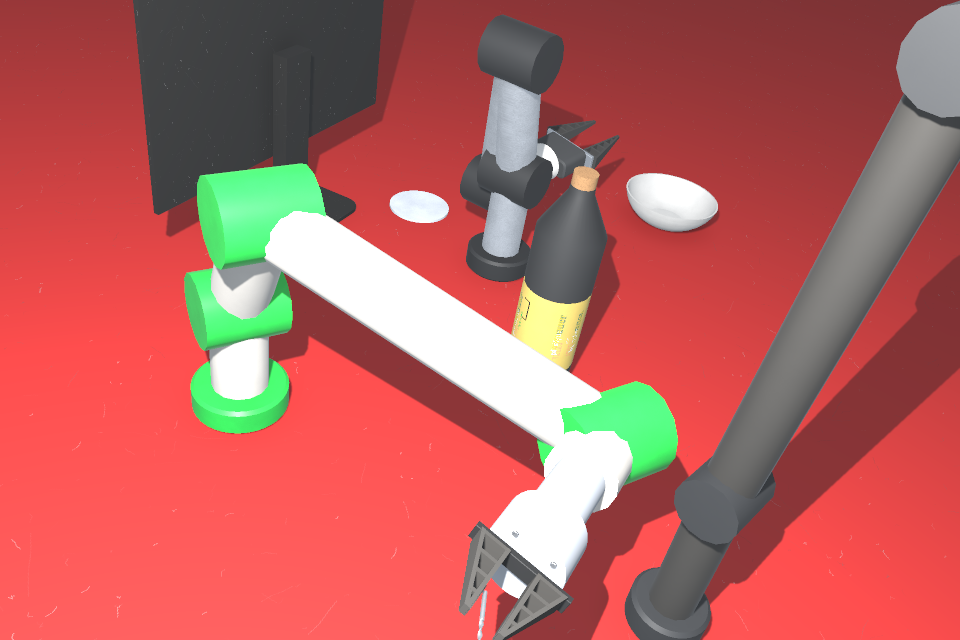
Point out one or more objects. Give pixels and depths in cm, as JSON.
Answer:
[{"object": "bottle", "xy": [562, 271], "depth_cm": 98.0}, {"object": "coaster", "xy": [419, 206], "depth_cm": 144.1}]

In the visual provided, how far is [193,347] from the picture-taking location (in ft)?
3.522

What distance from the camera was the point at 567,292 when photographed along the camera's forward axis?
3.274 ft

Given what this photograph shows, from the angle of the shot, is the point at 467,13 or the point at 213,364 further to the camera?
the point at 467,13

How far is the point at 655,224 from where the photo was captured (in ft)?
4.867

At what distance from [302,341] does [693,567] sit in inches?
23.43

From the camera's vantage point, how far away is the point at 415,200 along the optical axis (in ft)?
4.774

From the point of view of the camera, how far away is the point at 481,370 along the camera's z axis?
728 mm

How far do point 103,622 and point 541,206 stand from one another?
1.010 meters

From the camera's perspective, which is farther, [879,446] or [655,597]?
[879,446]

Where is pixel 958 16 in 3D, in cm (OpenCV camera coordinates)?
(26.4, -16.8, 45.6)

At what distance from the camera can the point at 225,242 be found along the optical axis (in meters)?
0.720

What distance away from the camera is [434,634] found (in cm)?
80.3

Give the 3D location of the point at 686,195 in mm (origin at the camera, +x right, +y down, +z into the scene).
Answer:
(395, -238, 1578)

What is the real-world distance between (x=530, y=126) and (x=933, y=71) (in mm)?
709

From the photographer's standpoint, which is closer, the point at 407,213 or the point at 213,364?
the point at 213,364

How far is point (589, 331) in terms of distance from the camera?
1233 millimetres

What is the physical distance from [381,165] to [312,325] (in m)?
0.502
